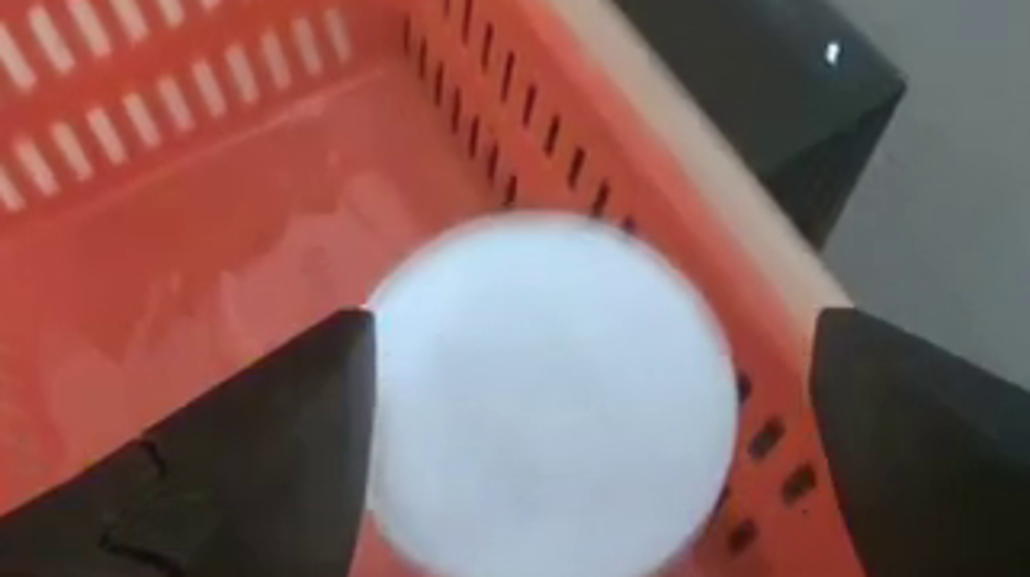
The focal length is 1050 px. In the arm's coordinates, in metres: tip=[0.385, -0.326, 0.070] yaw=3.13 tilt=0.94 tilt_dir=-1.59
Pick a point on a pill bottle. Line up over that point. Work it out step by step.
Pill bottle: at (543, 411)
Spot straight below the gripper: (589, 381)
Offset right in the image ≈ -0.006 m
Offset up in the image ≈ -0.003 m
Image right, in the arm's axes = (cos(yaw), sin(yaw)) = (cos(3.13), sin(3.13)) = (-1.000, 0.012)
Image up, in the arm's axes = (-sin(yaw), cos(yaw)) = (-0.012, -1.000)
Move = offset right * image right + offset up * image up = -0.006 * (-1.000, 0.012) + (-0.003) * (-0.012, -1.000) = (0.006, 0.003) m
Goal = tip + move = (0.385, -0.326) + (0.006, 0.003) = (0.391, -0.323) m
Distance to move = sqrt(0.006^2 + 0.003^2) = 0.007 m
Lined up before moving (within 0.02 m)? 0.007 < 0.02, so yes
